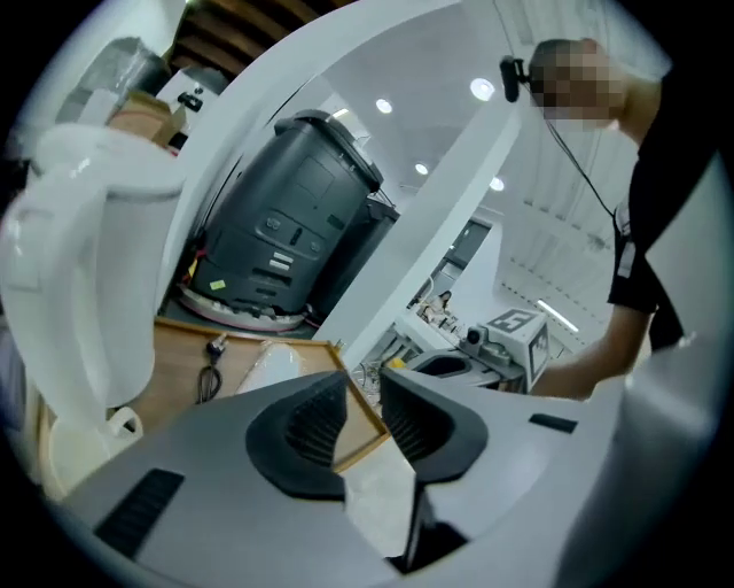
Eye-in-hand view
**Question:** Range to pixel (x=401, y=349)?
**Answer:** Approximately 1404 mm

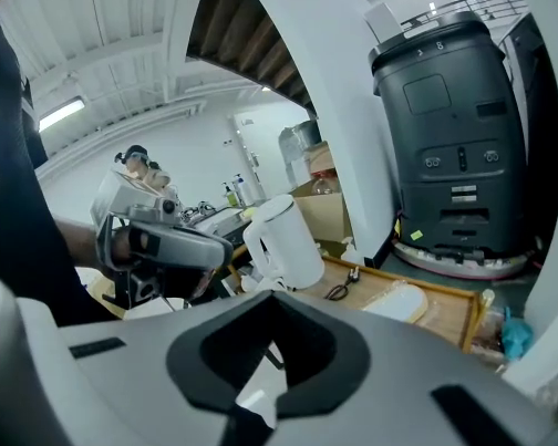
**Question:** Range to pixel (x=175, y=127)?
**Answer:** Approximately 2470 mm

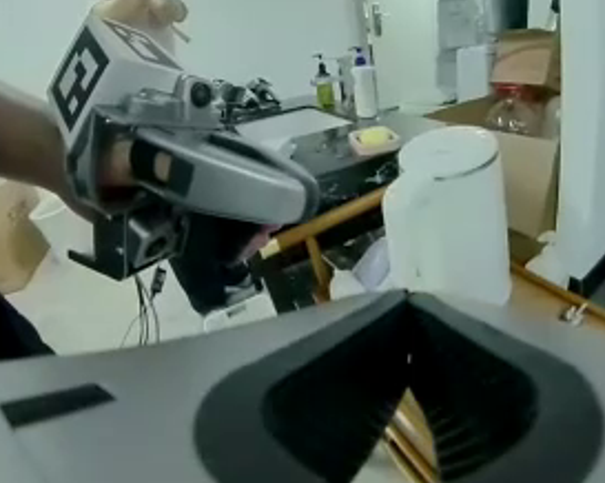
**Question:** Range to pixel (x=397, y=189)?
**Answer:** Approximately 361 mm

